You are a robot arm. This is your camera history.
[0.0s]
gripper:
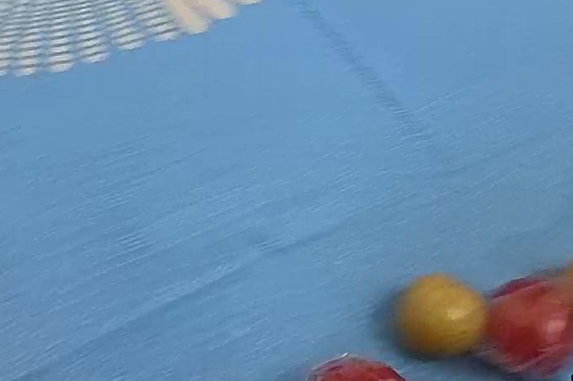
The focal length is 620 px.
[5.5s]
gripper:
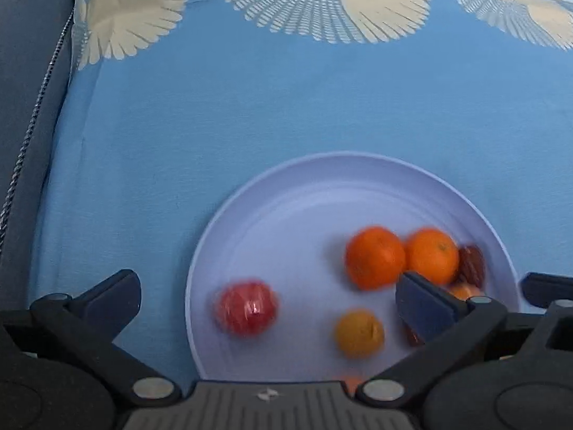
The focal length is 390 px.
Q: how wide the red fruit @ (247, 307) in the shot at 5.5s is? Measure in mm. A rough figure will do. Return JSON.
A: {"answer_mm": 34}
